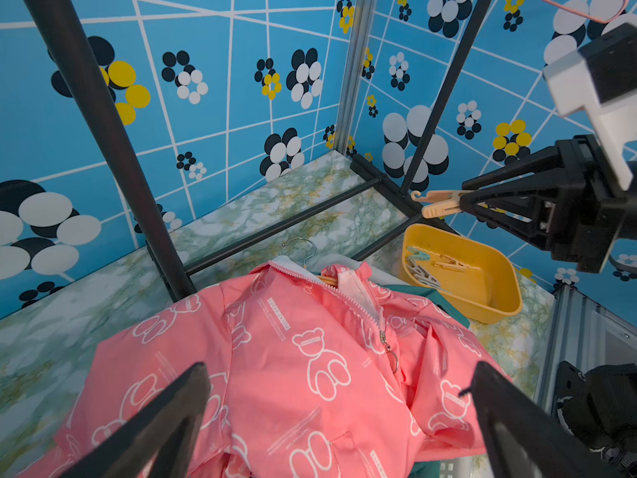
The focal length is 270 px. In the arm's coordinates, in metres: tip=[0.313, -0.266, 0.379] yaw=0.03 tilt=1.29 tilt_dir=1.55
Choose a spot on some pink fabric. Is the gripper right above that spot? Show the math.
Pink fabric: at (312, 410)
Spot straight below the gripper: (298, 459)
Gap right in the image ≈ 0.010 m
Gap up in the image ≈ 0.031 m
Image right, in the arm's axes = (cos(yaw), sin(yaw)) = (cos(0.03), sin(0.03)) = (1.000, 0.030)
Image up, in the arm's axes = (-sin(yaw), cos(yaw)) = (-0.030, 1.000)
Move = gap right · image right + gap up · image up = 0.010 · (1.000, 0.030) + 0.031 · (-0.030, 1.000) = (0.009, 0.031) m
Goal = tip + move = (0.313, -0.266) + (0.009, 0.031) = (0.322, -0.235) m
Distance to move = √(0.009² + 0.031²) = 0.032 m
Lined up (within 0.02 m)? 0.032 ≥ 0.02, so no
